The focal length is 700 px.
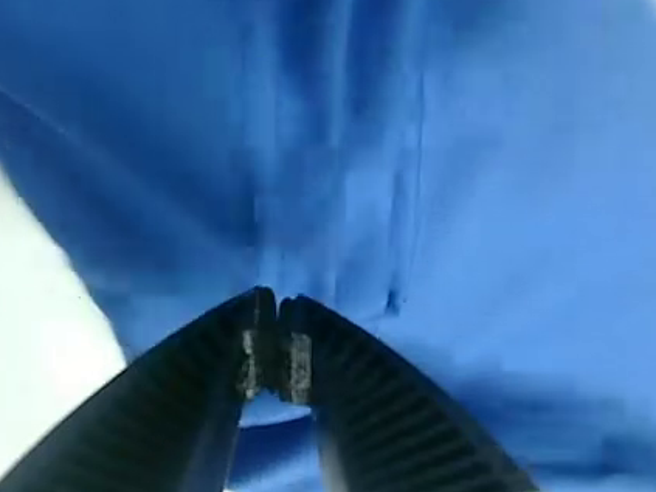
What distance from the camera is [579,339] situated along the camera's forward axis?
175mm

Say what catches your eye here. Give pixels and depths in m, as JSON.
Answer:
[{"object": "blue shirt", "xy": [459, 129], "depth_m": 0.145}]

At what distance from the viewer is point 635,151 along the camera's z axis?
150 millimetres

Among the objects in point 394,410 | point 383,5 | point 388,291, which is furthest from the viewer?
point 388,291

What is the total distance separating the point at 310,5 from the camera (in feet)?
0.428

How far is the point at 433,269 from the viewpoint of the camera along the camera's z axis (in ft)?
0.531

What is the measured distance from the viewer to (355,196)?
0.491 ft

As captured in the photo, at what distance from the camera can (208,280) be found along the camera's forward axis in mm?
159

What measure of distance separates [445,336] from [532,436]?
1.70 inches

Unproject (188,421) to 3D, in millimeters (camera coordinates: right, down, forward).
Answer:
(-20, 25, 101)

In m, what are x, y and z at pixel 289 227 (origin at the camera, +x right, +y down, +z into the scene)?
(-0.009, -0.004, 0.153)

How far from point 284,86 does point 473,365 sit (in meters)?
0.087

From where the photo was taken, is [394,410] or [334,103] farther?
[334,103]

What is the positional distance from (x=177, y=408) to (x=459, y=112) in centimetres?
8.1

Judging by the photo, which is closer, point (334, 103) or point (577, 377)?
point (334, 103)

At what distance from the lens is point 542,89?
5.58 inches

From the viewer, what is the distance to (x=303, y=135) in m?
0.144
